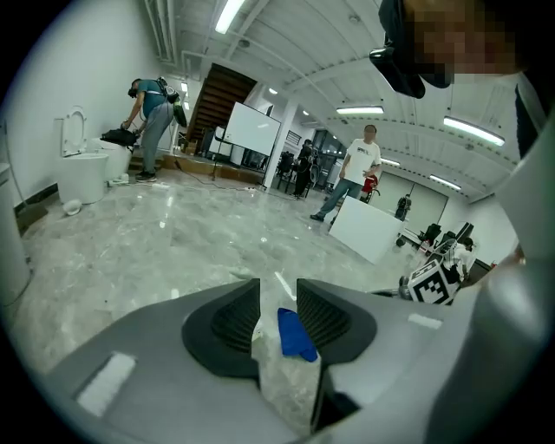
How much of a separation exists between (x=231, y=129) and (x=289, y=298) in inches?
114.70

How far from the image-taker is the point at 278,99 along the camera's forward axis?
3656 millimetres

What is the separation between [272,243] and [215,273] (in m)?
0.534

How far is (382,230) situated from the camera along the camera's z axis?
1.179m

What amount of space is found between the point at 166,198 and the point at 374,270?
2.261 meters

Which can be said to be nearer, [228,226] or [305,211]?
[228,226]

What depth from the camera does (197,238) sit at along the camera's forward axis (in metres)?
0.776

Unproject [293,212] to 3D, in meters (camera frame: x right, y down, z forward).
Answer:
(0.232, -0.091, 2.114)

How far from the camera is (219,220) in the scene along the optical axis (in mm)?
1090

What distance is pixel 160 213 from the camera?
83.5 cm

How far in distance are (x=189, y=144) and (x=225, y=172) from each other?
1.818m

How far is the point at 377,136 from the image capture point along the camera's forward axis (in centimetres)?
322.7

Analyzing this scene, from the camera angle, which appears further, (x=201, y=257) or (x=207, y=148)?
(x=207, y=148)

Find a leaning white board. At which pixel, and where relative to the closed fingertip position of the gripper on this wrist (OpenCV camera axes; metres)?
(368, 228), offset (0.999, 0.070, 1.187)

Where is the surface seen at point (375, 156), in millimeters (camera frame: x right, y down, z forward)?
(1481, -938, 1627)

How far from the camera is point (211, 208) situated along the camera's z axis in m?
1.239

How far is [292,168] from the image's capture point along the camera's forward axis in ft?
11.492

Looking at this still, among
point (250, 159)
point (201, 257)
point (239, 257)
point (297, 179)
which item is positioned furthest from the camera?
point (250, 159)

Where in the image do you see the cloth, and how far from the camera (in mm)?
[297,336], 387 mm
